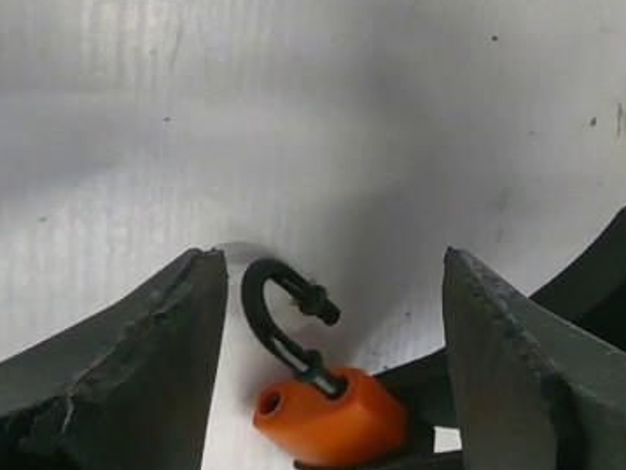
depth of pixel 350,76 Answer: 0.201 m
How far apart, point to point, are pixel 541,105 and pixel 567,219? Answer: 0.056 m
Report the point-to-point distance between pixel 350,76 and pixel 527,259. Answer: 0.120 m
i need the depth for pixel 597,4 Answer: 0.244 m
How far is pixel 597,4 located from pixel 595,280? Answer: 0.124 m
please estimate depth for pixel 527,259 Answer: 0.275 m
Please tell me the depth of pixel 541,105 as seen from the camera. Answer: 0.247 m
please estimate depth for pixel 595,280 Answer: 0.174 m
